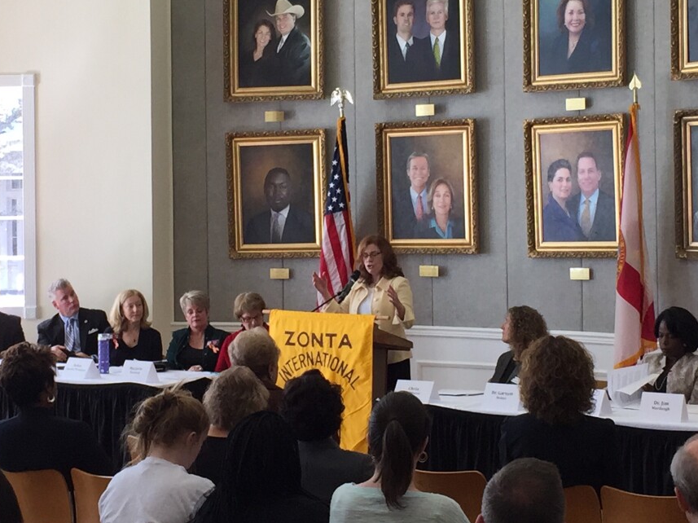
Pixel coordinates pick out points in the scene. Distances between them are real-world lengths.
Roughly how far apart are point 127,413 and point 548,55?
15.0 ft

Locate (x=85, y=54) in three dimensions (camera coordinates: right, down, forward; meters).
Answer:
(-2.48, -1.95, 9.65)

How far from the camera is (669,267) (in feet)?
26.6

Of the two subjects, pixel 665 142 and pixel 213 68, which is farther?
pixel 213 68

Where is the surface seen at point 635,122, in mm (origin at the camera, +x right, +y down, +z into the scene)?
(2241, -1086, 8030)

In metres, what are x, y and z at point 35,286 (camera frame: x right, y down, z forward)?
(-2.96, 0.23, 9.69)

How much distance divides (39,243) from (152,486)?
22.5ft

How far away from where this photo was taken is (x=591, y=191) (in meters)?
8.40

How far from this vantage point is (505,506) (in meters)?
2.28

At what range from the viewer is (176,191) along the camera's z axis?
9941 millimetres

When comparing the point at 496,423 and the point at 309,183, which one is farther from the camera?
the point at 309,183

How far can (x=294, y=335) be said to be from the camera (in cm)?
669

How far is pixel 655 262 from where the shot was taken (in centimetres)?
817

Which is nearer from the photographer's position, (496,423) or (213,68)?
(496,423)

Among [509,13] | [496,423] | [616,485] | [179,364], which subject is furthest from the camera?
[509,13]

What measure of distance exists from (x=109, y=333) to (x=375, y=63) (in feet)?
11.3

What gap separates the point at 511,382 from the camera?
6194 millimetres

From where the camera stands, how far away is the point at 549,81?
8513 millimetres

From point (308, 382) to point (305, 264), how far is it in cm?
571

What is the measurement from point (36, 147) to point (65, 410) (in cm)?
383

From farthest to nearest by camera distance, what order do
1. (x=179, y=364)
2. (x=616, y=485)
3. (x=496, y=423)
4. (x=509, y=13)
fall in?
(x=509, y=13) → (x=179, y=364) → (x=496, y=423) → (x=616, y=485)

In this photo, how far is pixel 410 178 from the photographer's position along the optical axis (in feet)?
29.9

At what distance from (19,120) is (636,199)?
18.9 feet
